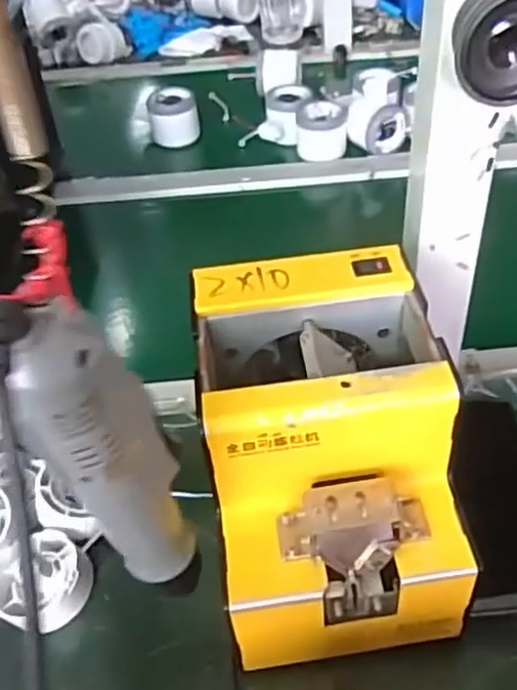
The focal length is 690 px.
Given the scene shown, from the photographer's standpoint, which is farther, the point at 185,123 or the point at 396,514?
the point at 185,123

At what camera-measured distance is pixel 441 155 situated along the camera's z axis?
390 millimetres

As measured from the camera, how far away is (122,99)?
1115mm

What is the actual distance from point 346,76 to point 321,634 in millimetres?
871

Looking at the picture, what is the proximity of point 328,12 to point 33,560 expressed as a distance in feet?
2.84

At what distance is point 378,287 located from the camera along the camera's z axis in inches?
15.09

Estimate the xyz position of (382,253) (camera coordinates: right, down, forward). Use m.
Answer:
(0.072, -0.052, 0.398)

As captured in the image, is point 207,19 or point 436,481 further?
point 207,19

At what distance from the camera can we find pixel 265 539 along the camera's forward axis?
35.4 cm

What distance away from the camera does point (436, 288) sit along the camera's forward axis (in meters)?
0.45

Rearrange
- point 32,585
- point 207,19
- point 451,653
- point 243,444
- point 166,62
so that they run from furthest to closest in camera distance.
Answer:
1. point 207,19
2. point 166,62
3. point 32,585
4. point 451,653
5. point 243,444

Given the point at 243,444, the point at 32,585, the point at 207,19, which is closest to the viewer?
the point at 243,444

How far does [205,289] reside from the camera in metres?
0.39

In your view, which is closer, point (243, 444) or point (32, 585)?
point (243, 444)

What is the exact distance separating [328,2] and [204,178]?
391 millimetres

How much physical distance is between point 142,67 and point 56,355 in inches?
37.35

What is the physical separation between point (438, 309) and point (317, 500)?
18.6cm

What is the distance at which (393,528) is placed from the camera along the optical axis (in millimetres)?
325

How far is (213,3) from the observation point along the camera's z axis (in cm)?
117.7

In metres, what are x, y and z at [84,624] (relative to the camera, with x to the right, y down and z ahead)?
(-0.100, 0.161, 0.395)

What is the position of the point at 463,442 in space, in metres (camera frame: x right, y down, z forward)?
(0.149, 0.071, 0.488)

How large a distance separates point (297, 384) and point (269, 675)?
0.17 meters

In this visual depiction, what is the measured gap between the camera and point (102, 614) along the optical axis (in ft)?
1.31
